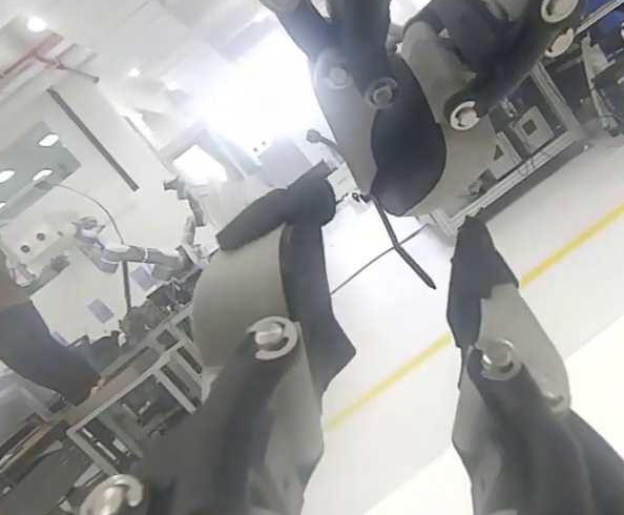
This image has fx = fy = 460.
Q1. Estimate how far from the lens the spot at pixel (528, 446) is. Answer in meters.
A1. 0.072 meters.

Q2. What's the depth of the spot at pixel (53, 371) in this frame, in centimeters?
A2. 363.6 centimeters.

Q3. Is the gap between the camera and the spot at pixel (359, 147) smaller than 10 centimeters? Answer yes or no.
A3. No.

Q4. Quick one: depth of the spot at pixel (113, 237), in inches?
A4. 167.0 inches.

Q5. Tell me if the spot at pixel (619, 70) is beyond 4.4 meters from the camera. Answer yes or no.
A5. No.

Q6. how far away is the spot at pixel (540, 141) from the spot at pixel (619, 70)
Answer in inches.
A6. 25.1 inches.

